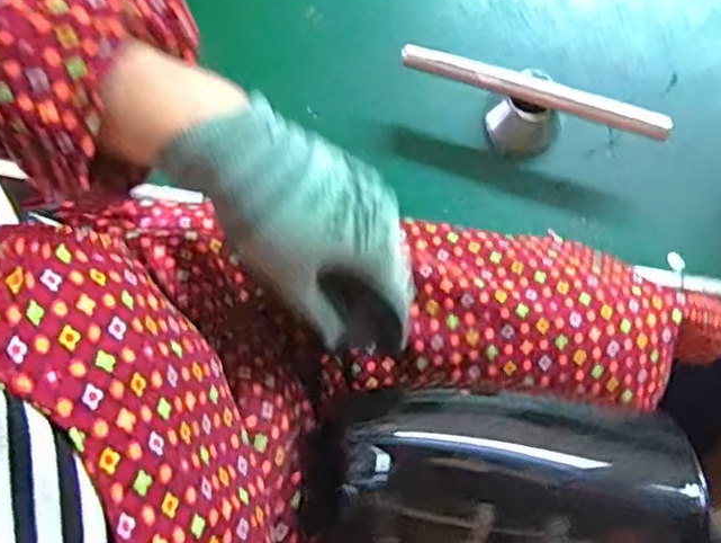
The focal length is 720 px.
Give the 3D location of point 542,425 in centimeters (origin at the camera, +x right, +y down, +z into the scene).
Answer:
(9.9, 8.3, 38.9)

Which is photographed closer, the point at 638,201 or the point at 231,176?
the point at 231,176

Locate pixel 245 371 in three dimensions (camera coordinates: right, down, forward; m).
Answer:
(-0.060, 0.052, 0.394)

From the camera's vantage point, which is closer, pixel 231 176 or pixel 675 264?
pixel 231 176

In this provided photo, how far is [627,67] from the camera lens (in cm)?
58.3

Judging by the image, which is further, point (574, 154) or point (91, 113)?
point (574, 154)

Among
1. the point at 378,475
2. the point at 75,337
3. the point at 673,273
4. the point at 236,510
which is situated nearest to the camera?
the point at 75,337

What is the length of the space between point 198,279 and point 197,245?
1.00 inches

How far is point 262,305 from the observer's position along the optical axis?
0.455 metres

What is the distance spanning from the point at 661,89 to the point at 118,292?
47.6 centimetres

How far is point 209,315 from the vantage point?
15.87 inches

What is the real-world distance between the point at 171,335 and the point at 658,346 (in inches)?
12.10

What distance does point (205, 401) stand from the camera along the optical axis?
0.326m

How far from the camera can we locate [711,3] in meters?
0.578

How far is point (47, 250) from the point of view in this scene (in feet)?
0.907

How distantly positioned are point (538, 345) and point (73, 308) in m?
0.274

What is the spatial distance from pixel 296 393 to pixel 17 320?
19.3 cm

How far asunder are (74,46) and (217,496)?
7.97 inches

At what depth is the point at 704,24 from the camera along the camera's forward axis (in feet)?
1.898

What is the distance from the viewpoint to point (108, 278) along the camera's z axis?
0.300 metres

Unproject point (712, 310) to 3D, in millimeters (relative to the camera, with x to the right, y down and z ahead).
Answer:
(254, 28, 502)

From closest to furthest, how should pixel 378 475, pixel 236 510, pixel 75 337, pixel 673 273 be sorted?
pixel 75 337
pixel 236 510
pixel 378 475
pixel 673 273

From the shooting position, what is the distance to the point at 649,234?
54.8 centimetres
